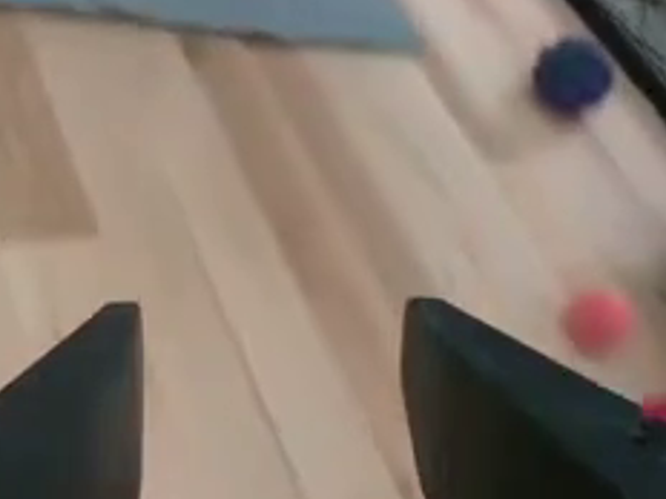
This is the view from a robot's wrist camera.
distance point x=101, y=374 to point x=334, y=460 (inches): 12.1
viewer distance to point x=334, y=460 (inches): 14.9
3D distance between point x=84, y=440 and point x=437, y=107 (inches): 20.6
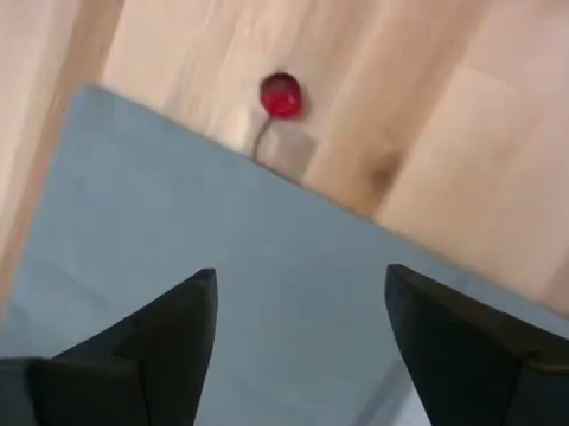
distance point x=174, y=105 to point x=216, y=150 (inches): 1.4
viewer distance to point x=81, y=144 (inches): 8.9
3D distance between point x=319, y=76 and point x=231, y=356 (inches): 6.6
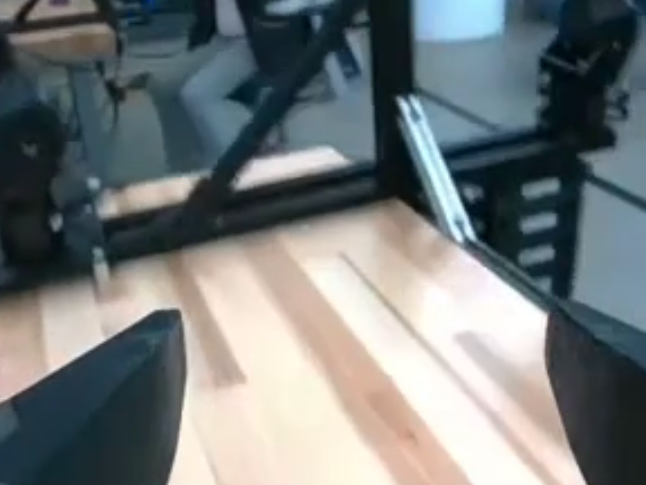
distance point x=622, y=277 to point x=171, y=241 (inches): 75.5
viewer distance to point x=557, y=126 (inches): 33.7
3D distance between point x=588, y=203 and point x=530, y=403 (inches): 97.0
